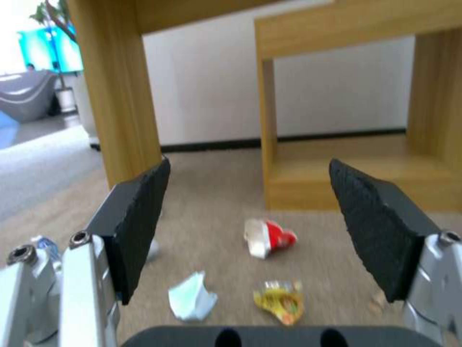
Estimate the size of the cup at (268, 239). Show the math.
True span ≈ 14.1 cm
Edge pixels: (244, 236), (294, 243)
Span in pixels = √((294 − 244)² + (243 − 236)²) = 50 px
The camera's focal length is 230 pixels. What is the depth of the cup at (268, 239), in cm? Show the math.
Depth = focal length × true span / span in pixels = 230 × 14.1 / 50 = 64.9 cm
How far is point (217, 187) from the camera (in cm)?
104.7
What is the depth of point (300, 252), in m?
0.631
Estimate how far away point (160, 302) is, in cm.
56.0
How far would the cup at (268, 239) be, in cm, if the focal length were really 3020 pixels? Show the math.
Depth = focal length × true span / span in pixels = 3020 × 14.1 / 50 = 851.6 cm
